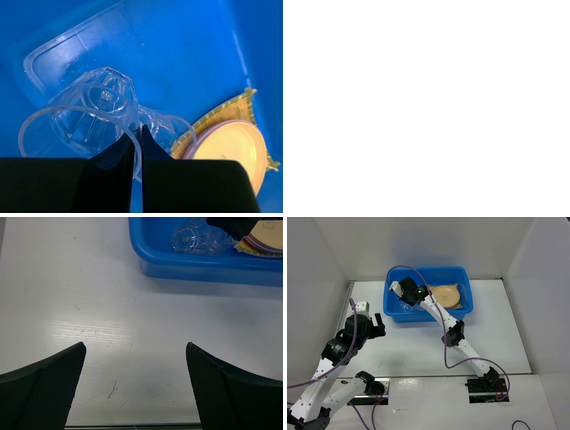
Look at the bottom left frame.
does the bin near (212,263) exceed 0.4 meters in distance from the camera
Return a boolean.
false
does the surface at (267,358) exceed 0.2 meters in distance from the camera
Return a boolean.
true
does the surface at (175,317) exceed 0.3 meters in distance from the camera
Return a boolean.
true
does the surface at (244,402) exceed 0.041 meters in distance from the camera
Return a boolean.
true
